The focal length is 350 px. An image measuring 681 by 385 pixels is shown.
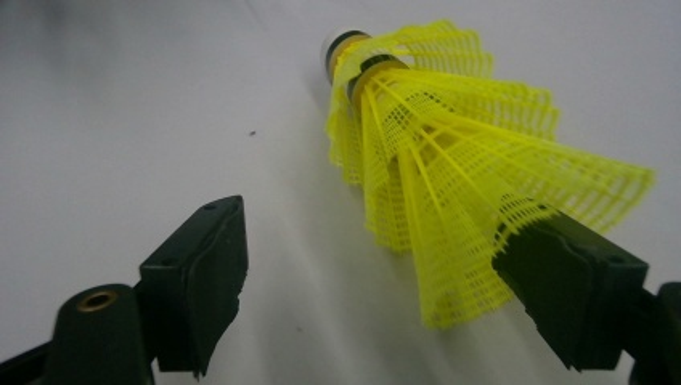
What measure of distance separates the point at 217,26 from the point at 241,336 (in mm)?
171

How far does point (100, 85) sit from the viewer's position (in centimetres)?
16.9

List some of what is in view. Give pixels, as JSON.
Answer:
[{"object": "mesh skirt", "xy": [434, 161]}]

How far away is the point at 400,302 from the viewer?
0.379ft

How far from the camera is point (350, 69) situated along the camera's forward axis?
0.383 ft

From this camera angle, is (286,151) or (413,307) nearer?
(413,307)

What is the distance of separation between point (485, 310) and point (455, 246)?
0.039m

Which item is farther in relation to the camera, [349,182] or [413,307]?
[349,182]

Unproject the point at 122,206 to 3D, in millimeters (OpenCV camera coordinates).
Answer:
(-83, 5, 133)

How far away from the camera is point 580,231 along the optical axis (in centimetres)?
6.8

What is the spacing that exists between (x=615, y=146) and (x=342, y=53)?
0.130 m

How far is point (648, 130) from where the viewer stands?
16.2cm

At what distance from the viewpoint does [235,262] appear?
0.084 m

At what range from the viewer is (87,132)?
0.153m

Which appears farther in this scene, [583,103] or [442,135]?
[583,103]

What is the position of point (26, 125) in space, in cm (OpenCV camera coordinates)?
(-13.9, -2.9, 15.3)

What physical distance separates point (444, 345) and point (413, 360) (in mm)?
11

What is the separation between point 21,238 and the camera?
0.124m
